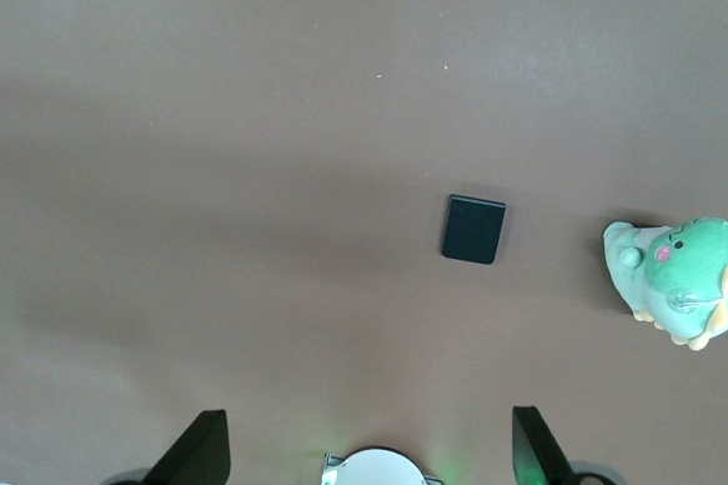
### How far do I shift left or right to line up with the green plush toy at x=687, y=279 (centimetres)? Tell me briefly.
Looks like 29 centimetres right.

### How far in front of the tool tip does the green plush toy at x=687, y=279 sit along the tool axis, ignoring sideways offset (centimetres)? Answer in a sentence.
I'd say 30 centimetres.

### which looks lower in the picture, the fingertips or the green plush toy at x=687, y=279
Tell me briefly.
In the picture, the fingertips appear lower than the green plush toy at x=687, y=279.

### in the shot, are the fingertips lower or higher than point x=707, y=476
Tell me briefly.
In the shot, the fingertips appear higher than point x=707, y=476.

